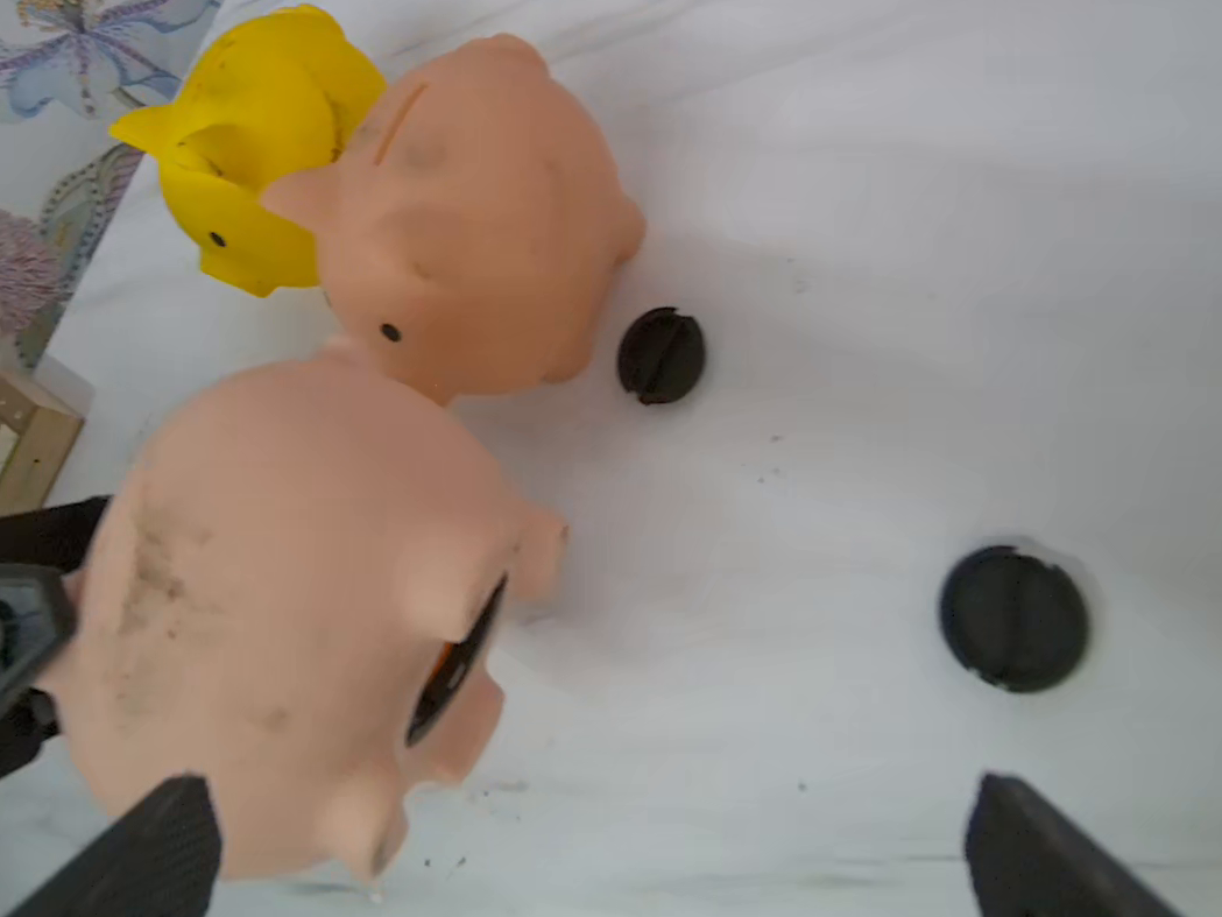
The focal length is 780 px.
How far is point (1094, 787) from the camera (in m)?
0.197
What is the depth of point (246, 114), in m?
0.315
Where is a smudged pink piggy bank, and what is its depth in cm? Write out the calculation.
Location: (319, 548)
Opposite edges: (106, 513), (492, 731)
Span in the image = √((492 − 106)² + (731 − 513)²) = 443 px
Physical span ≈ 10.1 cm
Depth = focal length × physical span ÷ span in the image = 780 × 10.1 ÷ 443 = 17.8 cm
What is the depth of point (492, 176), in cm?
23.9
